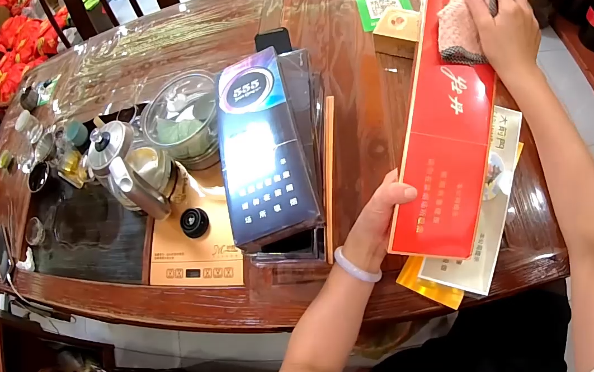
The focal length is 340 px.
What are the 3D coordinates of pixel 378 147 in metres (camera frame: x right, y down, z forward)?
(0.127, -0.060, 0.527)

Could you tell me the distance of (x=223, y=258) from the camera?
21.71 inches

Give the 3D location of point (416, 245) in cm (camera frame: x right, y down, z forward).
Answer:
(12.4, 6.6, 34.6)

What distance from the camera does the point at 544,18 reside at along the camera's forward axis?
1.20 metres

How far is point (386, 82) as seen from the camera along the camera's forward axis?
57.5cm

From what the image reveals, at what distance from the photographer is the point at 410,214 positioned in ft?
1.14

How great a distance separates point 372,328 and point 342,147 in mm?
622

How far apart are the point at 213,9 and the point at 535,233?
0.89m

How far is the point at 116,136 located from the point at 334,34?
474 millimetres

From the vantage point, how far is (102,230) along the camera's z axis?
26.22 inches

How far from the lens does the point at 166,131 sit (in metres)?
0.58

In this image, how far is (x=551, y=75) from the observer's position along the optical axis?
4.524ft

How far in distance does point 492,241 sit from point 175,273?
0.50m

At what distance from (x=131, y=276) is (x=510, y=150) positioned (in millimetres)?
669

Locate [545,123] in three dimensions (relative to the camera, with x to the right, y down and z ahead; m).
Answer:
(0.244, -0.057, 0.271)

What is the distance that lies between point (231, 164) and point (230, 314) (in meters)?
0.23

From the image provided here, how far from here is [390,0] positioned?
667 mm

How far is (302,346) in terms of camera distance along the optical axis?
393 mm
